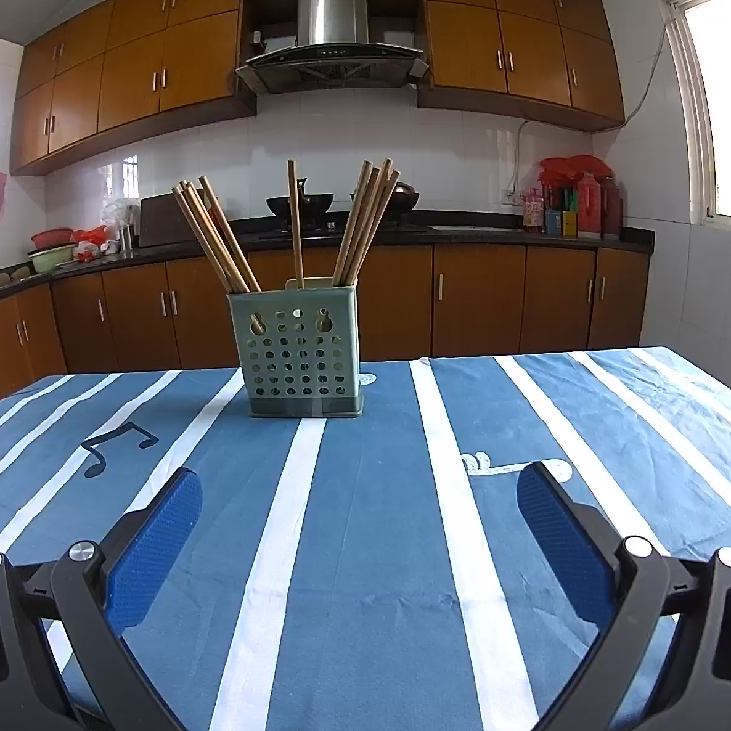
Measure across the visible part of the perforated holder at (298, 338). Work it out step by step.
Actual size ~ 12.9 cm
Edge pixels: (238, 352), (357, 345)
Size in pixels = sqrt((357 - 238)**2 + (352 - 345)**2) = 119 px
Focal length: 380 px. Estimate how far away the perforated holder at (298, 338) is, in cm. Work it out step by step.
Distance from the camera = focal length * actual size / size in pixels = 380 * 12.9 / 119 = 41.2 cm
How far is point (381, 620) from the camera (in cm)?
18.1
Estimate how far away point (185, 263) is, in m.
1.46
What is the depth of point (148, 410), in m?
0.44
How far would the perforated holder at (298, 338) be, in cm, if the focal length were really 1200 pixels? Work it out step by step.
Distance from the camera = focal length * actual size / size in pixels = 1200 * 12.9 / 119 = 130.1 cm
